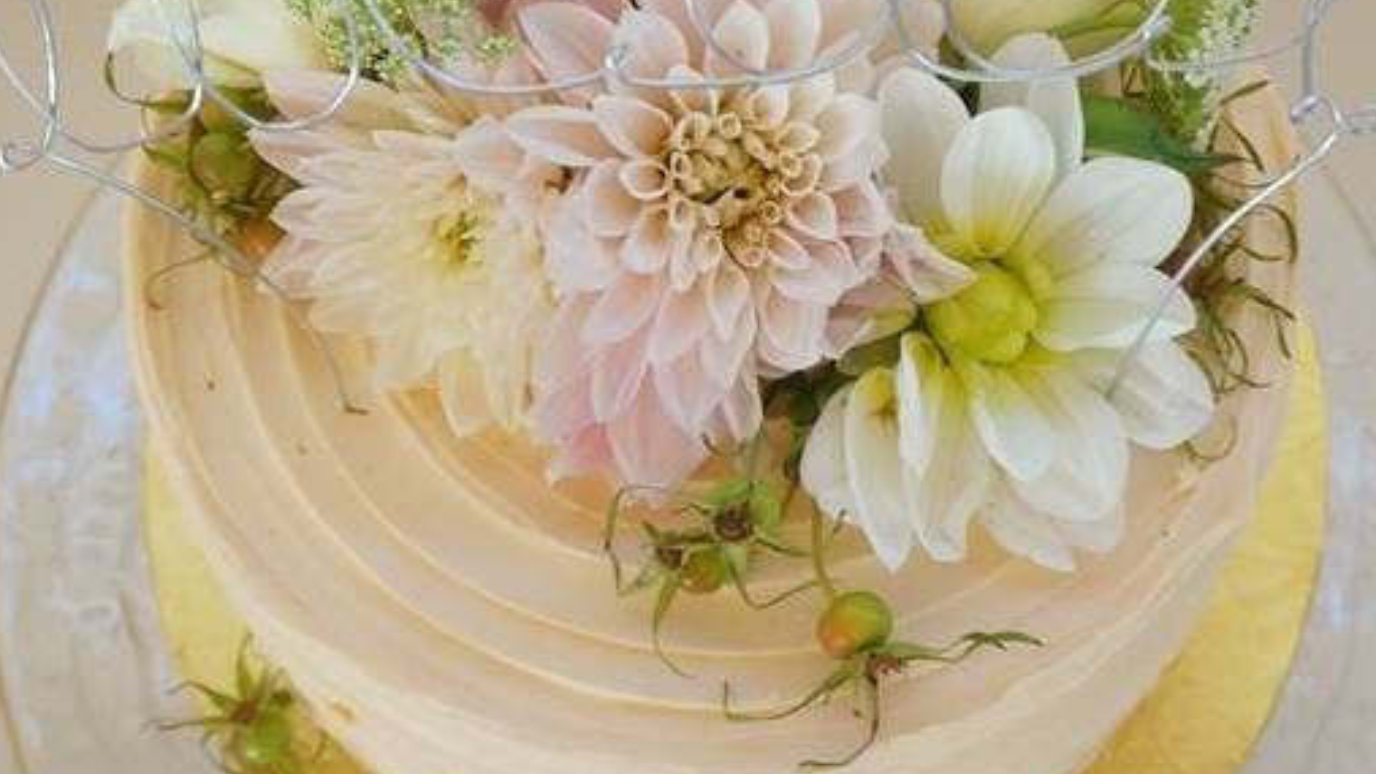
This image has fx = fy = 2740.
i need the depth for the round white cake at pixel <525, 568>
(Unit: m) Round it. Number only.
0.46
